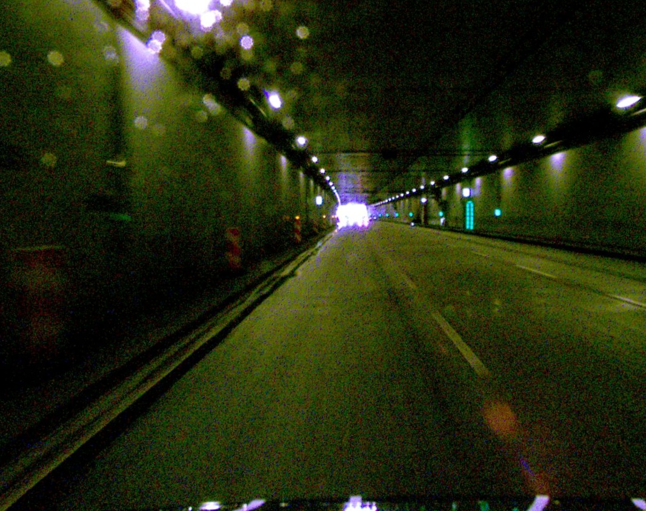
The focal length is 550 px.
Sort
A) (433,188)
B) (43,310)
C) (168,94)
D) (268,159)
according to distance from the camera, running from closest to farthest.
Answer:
(43,310) < (168,94) < (268,159) < (433,188)

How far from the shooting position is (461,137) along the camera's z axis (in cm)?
2668

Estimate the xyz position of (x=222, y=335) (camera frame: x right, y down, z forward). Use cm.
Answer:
(-141, 113, 807)

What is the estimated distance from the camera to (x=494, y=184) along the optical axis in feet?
122

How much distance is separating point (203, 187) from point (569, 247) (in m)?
13.6

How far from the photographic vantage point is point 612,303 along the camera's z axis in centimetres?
848

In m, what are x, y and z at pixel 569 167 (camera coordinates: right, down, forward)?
(10.89, -3.85, 23.44)

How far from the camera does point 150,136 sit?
8.83m

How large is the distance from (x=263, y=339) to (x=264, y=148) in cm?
1258

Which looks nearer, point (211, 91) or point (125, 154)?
point (125, 154)

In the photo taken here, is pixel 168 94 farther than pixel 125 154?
Yes

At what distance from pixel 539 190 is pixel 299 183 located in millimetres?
12973

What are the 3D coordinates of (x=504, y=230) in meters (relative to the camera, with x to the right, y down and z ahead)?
(10.13, -1.37, 29.96)

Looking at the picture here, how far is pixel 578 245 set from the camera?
63.7ft

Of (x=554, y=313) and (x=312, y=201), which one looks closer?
(x=554, y=313)

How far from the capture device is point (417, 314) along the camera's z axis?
8.78 m

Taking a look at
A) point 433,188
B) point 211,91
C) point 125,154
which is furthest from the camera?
point 433,188

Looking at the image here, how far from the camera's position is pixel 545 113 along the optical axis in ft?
65.9

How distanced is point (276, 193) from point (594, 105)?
40.3ft

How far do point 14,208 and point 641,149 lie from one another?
1807cm

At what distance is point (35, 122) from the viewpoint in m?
5.74

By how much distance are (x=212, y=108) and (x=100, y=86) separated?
5.44m

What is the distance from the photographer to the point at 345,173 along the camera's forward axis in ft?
155
